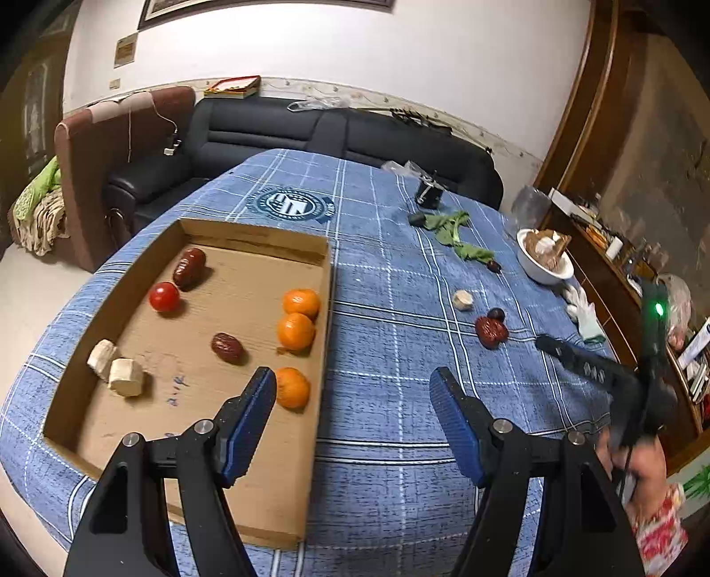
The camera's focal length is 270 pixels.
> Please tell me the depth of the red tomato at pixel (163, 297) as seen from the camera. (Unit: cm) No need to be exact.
The red tomato at pixel (163, 297) sits about 21cm away.
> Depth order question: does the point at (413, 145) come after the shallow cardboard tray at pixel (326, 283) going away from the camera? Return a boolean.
true
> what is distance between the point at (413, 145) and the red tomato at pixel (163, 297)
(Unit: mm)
Roughly 1362mm.
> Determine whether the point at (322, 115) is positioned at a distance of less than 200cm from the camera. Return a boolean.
true
